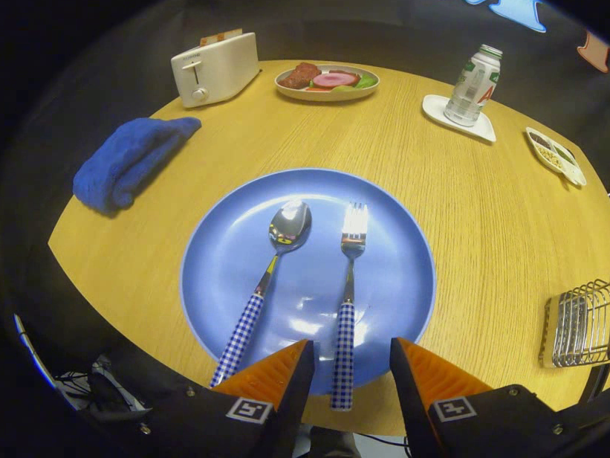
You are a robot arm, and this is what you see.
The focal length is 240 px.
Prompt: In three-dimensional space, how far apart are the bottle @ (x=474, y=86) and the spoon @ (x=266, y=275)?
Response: 41.4 cm

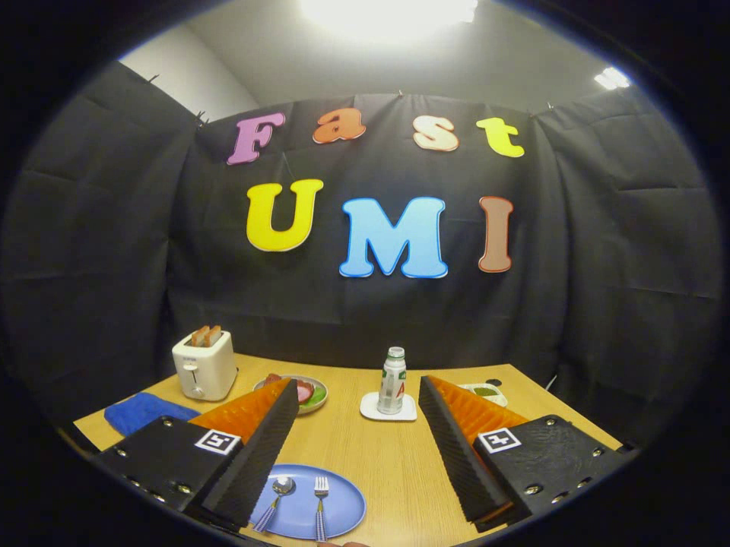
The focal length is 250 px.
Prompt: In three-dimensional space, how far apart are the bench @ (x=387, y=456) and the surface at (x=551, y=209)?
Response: 100.0 cm

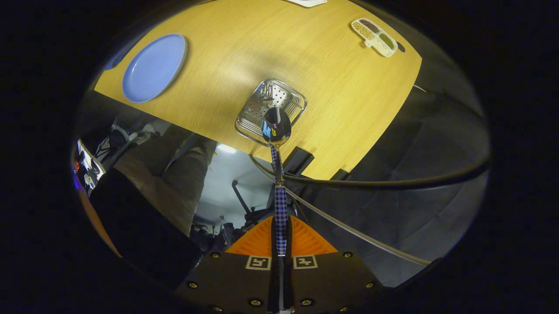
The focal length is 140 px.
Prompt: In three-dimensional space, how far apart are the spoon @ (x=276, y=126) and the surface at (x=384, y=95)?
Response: 34.5 cm

